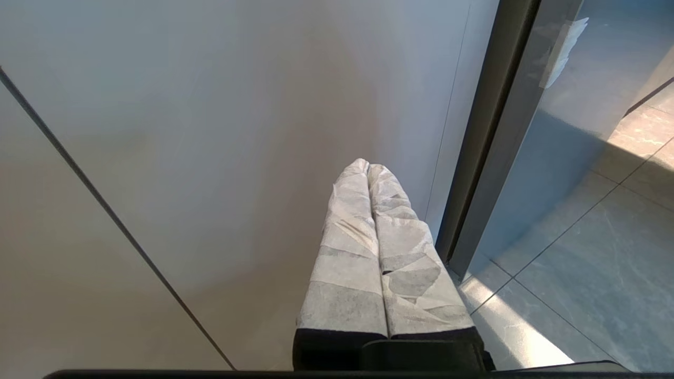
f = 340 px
**Estimate depth: point x=577, y=173. [inches]**
38.2 inches

**Is point x=551, y=230 nearer the camera than point x=438, y=194, or is it the reverse?**
Point x=438, y=194

**Which object has the greater depth, point x=502, y=179 or point x=455, y=252?**
Point x=455, y=252

**point x=565, y=263 vs point x=296, y=166, which is further away**
Point x=565, y=263

